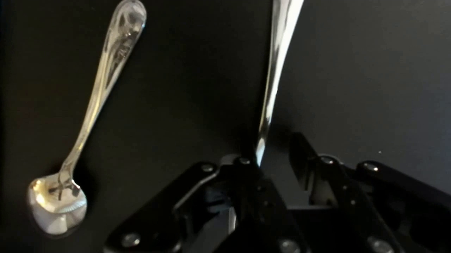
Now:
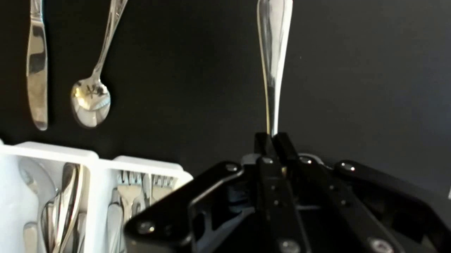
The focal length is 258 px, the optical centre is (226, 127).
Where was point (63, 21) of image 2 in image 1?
[23, 85]
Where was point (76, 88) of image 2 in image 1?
[36, 184]
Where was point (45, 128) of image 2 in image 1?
out of view
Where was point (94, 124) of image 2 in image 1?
[63, 230]
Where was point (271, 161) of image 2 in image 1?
on the gripper
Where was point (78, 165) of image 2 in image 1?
out of view
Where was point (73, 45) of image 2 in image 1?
[36, 120]
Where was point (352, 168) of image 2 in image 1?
on the gripper
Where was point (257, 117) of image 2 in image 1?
hidden
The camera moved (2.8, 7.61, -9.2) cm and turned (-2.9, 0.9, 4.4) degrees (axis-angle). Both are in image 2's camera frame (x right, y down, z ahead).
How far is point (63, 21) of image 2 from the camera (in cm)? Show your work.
In image 1: (23, 85)
Lens distortion: small
With the camera's turn undone = (23, 85) rotated by (2.9, -0.9, -4.4) degrees = (11, 87)
Shift in y = 87 - 21 = 66 px
Pixels from centre = 87 - 127 = -40 px
Depth = (focal length * move down - pixels from centre * move ahead) / shift = (258 * 7.61 - (-40) * (-9.2)) / 66 = (1963.38 - 368) / 66 = 1595.38 / 66 = 24.2 cm
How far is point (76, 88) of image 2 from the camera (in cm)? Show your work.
In image 1: (36, 184)
Lens distortion: small
With the camera's turn undone = (36, 184) rotated by (2.9, -0.9, -4.4) degrees = (36, 186)
Shift in y = 186 - 88 = 98 px
Pixels from centre = 186 - 127 = 59 px
Depth = (focal length * move down - pixels from centre * move ahead) / shift = (258 * 7.61 - 59 * (-9.2)) / 98 = (1963.38 - (-542.8)) / 98 = 2506.18 / 98 = 25.6 cm
